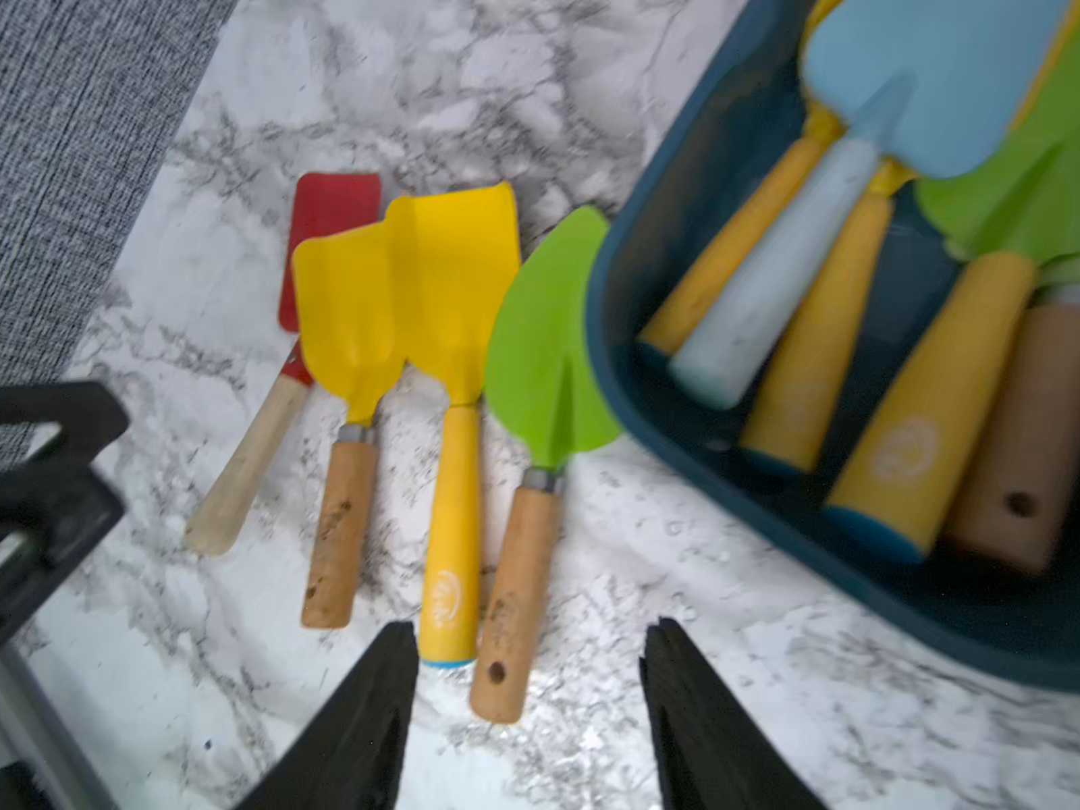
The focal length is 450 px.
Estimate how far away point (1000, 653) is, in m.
0.100
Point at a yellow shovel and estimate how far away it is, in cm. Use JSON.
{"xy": [453, 240], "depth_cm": 22.7}
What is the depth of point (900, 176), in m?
0.167
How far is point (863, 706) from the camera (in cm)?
15.9
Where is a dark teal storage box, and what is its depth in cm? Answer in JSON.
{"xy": [1056, 648], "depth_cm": 10.0}
